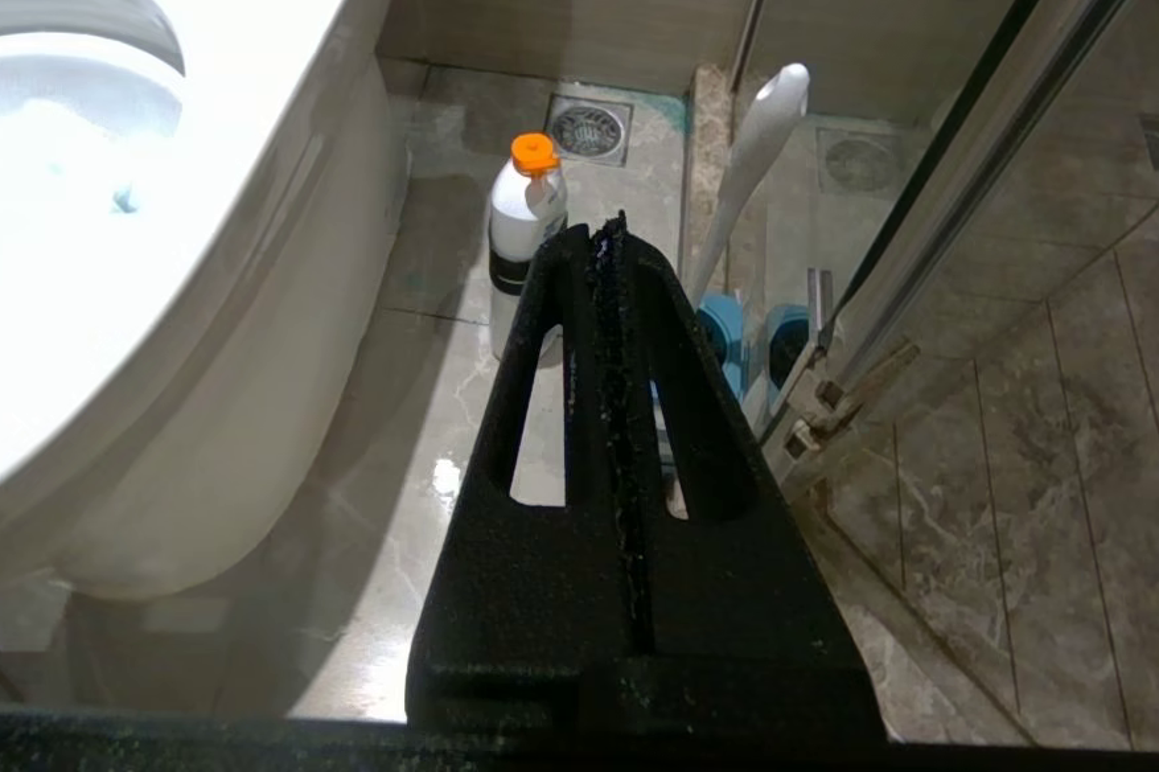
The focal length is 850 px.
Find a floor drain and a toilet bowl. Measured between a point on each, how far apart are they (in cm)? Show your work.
Floor drain: at (583, 122), depth ≈ 99.4 cm
Toilet bowl: at (37, 165), depth ≈ 61.7 cm
Difference across the image ≈ 44.1 cm
Depth difference = 99.4 - 61.7 = 37.7 cm
Distance = √(difference across the image² + depth difference²) = √(44.1² + 37.7²) = 58.0 cm
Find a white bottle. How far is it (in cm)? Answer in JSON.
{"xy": [530, 194], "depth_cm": 63.4}
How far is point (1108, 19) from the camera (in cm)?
25.8
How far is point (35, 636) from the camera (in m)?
0.71
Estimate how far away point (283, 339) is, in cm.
69.8
